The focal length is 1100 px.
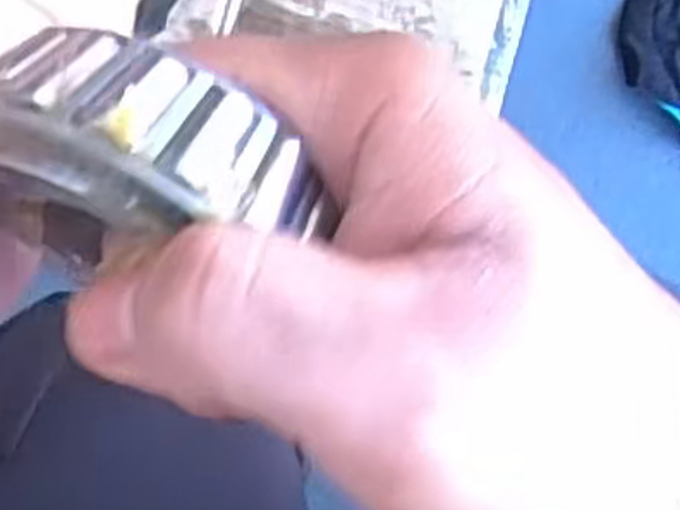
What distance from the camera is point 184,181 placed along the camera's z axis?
161 mm

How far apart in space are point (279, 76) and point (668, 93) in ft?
2.141

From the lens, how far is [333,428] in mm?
147

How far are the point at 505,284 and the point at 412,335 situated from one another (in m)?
0.018

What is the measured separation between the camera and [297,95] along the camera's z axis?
172 millimetres

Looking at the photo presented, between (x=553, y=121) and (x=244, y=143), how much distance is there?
62.1cm

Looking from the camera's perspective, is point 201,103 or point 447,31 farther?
point 447,31

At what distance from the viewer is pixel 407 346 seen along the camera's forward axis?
146 millimetres

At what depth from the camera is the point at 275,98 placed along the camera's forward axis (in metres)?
0.172

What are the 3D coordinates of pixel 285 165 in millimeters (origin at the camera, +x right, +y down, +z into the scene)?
(-8, -14, 170)

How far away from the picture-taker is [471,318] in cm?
15.1

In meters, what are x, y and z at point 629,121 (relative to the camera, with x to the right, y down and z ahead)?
(0.203, -0.095, 0.754)

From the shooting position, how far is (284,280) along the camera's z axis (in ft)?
0.481

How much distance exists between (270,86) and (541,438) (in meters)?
0.068

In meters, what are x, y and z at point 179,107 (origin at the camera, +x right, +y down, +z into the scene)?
(-0.023, -0.022, 0.165)

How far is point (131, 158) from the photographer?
160 mm

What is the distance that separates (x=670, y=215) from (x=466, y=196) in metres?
0.639

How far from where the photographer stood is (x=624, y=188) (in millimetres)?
752
